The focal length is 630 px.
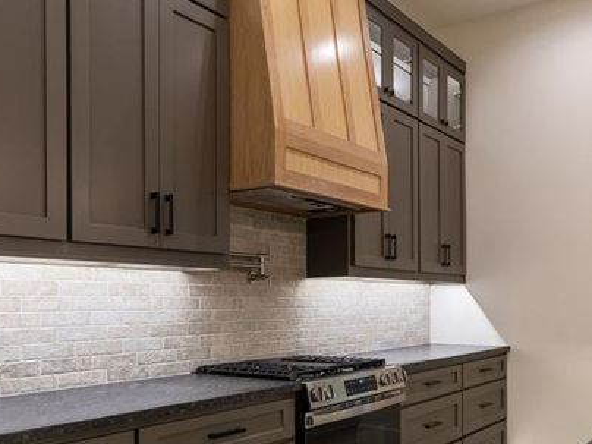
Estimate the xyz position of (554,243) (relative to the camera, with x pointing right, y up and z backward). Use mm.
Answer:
(1795, -150, -4161)

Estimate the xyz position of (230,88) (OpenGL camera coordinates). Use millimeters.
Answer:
(-256, 545, -2784)

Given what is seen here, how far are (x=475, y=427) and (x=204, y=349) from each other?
1.92 metres

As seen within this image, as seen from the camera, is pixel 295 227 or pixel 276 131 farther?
pixel 295 227

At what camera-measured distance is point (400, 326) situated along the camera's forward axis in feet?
14.3

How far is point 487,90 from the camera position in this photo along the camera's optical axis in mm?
4608

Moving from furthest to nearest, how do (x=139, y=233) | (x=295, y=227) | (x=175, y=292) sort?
(x=295, y=227) → (x=175, y=292) → (x=139, y=233)

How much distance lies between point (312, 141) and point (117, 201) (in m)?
0.91

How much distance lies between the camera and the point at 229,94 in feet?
9.12

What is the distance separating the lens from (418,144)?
4.05 metres

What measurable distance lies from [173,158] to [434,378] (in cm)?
191

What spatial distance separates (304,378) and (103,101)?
126cm

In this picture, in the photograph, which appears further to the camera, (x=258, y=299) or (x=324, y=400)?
(x=258, y=299)

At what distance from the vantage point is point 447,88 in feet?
14.6

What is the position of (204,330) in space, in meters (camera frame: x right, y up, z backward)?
(-0.42, -0.51, -2.97)

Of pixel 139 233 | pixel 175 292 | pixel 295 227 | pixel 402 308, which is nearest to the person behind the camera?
pixel 139 233

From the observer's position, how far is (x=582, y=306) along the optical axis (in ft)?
13.1

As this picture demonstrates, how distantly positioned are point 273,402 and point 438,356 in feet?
4.99

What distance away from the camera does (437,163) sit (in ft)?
14.0

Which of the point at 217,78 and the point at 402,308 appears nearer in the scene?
the point at 217,78

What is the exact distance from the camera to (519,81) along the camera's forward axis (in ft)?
14.6

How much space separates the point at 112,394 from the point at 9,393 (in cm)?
34

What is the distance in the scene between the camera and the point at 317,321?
11.9 ft
